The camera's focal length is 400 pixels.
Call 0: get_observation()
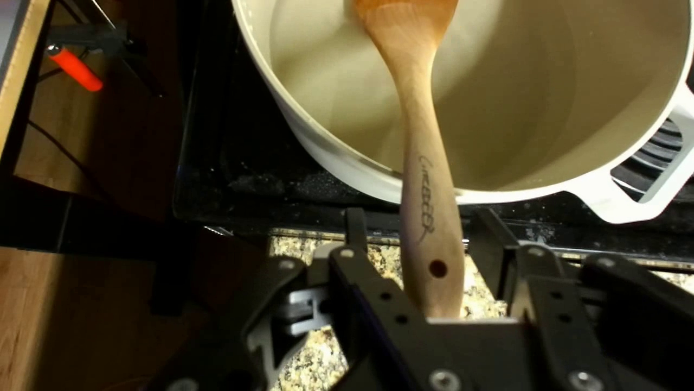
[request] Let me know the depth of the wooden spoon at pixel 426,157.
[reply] 16.9 centimetres
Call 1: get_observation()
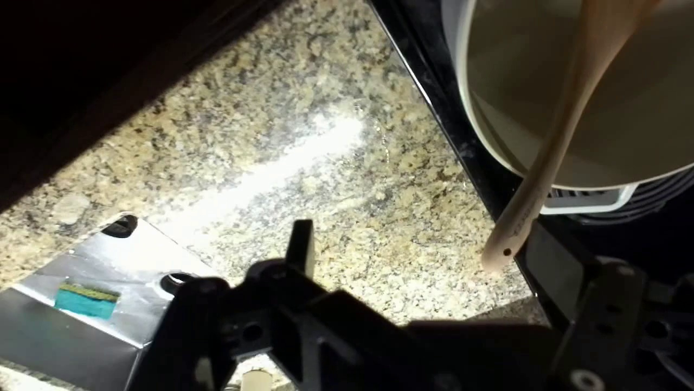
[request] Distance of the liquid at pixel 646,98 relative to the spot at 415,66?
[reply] 19.8 centimetres
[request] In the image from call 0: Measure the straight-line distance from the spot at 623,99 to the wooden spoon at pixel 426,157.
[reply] 15.1 centimetres
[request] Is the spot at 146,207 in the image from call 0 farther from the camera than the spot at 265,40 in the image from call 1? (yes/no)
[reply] Yes
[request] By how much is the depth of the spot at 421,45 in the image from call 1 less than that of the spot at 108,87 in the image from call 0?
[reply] 83.9 centimetres
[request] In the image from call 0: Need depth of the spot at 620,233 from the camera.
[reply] 30.3 centimetres
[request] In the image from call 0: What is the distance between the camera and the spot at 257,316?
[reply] 9.5 centimetres
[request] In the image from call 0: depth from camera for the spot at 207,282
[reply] 107.6 centimetres
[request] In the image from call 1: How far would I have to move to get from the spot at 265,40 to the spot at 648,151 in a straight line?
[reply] 34.8 centimetres
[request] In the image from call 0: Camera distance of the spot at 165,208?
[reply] 112.7 centimetres
